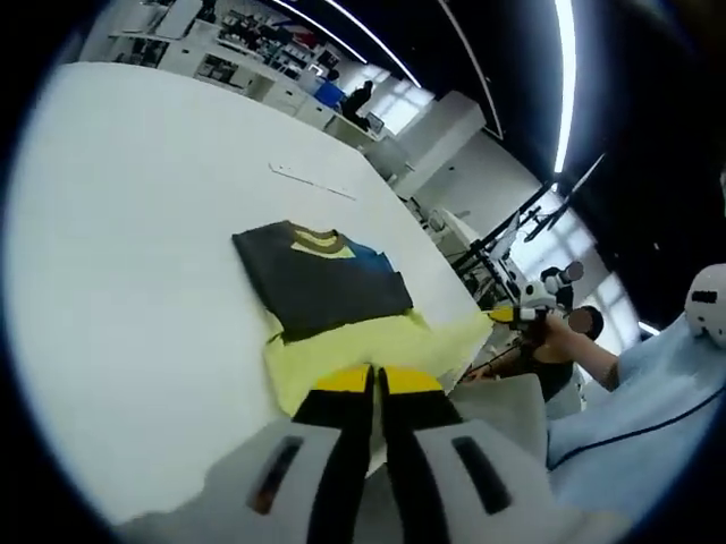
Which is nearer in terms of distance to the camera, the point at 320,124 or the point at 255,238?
the point at 255,238

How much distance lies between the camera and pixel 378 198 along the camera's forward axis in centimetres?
87.9

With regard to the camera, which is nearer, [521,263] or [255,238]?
[255,238]

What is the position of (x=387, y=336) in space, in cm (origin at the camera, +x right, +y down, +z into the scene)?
(2.2, 11.2, 37.5)

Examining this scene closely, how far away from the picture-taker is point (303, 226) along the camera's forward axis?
0.435 metres

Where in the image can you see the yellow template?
(363, 349)

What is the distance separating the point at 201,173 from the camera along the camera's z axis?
0.313 meters

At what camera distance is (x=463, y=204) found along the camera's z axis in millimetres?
4720

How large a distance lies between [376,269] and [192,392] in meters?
0.386

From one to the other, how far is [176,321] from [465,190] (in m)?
5.273

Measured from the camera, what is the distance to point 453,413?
2.63 inches

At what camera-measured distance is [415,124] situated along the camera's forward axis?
410.0 centimetres

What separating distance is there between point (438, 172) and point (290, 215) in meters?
5.211

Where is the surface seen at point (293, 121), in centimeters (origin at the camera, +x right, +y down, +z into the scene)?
(-34.9, -62.7, 85.8)

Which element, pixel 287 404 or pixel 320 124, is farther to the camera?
pixel 320 124

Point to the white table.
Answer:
(125,261)

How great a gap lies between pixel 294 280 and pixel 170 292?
166mm

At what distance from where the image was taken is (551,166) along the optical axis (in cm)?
325.8

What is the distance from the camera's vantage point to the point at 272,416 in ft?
0.596
